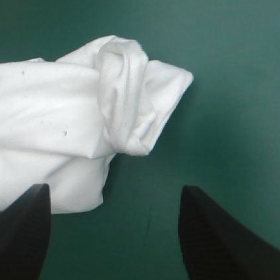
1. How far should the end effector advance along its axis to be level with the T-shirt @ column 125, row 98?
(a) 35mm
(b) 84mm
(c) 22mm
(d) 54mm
d
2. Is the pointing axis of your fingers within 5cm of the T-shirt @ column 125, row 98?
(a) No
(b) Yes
b
